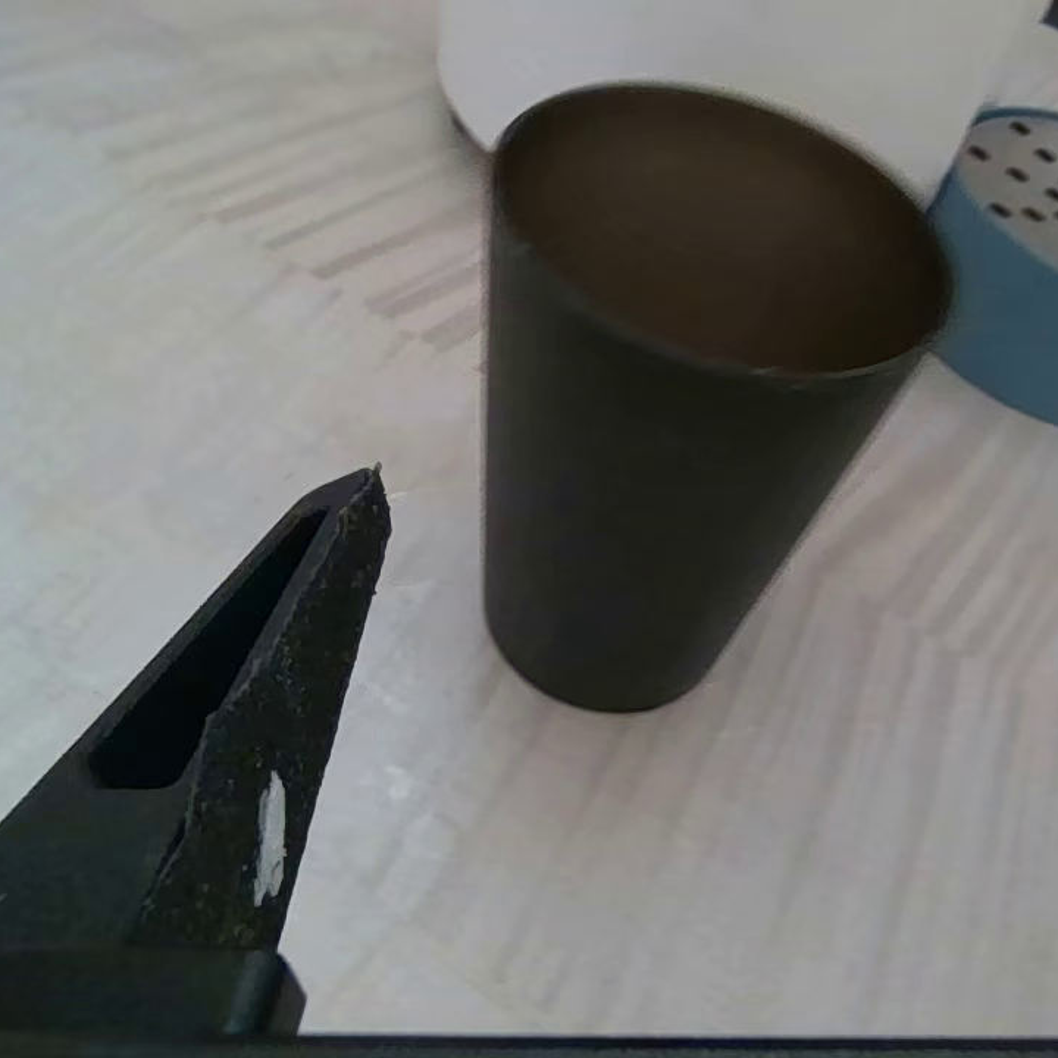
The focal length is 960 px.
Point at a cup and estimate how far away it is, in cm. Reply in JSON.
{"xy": [670, 396], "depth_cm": 15.2}
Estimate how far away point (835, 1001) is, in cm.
19.9
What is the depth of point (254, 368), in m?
0.280
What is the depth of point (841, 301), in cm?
19.2
